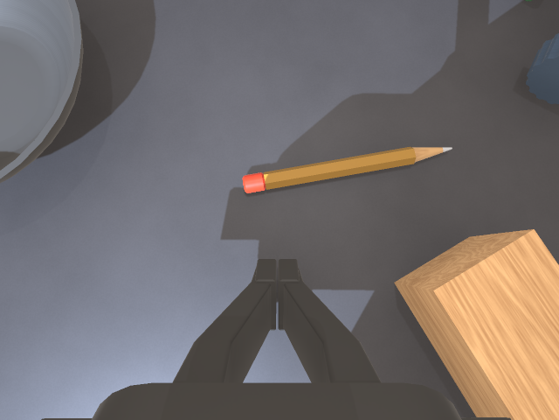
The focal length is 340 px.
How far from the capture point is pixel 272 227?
0.573ft

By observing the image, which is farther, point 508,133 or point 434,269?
point 508,133

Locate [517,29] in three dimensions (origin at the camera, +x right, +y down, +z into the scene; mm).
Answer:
(134, -101, 190)

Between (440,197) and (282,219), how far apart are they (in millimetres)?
83

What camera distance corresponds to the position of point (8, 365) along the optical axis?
166 mm

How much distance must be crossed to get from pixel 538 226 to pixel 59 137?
257mm

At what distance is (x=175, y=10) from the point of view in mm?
193

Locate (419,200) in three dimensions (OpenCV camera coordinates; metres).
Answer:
(0.073, -0.005, 0.176)

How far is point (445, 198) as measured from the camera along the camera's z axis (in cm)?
17.6

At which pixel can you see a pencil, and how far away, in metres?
(338, 168), 0.170 metres

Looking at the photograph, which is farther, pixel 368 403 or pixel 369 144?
pixel 369 144

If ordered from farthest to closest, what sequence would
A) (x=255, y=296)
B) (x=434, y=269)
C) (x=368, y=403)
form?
(x=434, y=269) > (x=255, y=296) > (x=368, y=403)

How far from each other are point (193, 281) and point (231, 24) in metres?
0.143

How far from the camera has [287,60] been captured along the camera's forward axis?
188 millimetres

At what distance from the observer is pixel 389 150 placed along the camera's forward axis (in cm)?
17.4

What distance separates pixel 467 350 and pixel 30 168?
0.223 meters

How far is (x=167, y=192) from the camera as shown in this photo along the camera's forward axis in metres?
0.178

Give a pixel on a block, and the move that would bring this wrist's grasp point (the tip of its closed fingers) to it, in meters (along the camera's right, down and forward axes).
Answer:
(493, 322), offset (0.080, 0.006, -0.039)

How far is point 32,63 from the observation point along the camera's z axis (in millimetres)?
184
